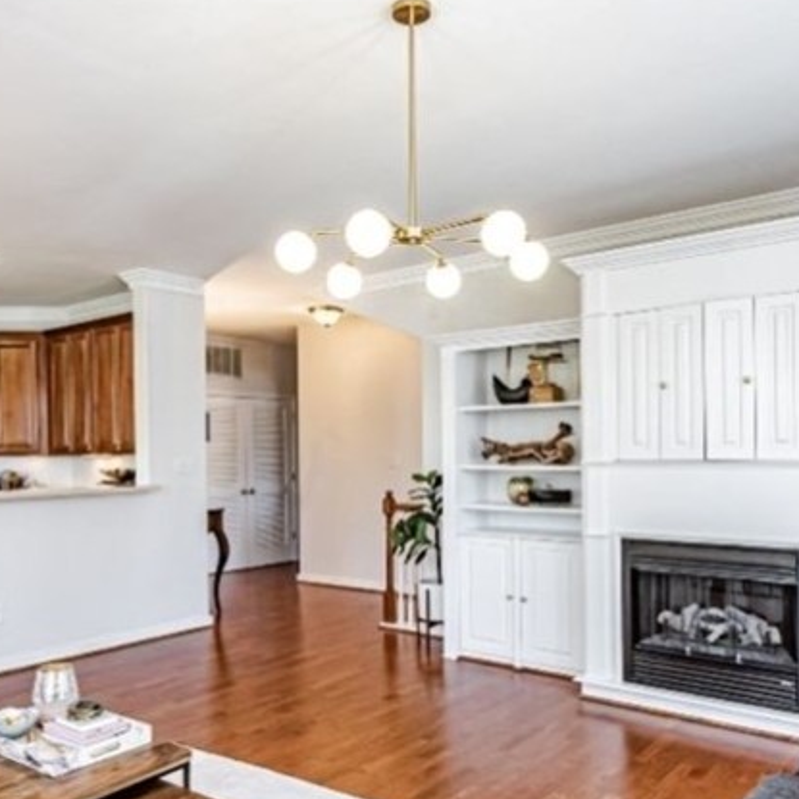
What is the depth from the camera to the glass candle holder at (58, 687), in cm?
223.0
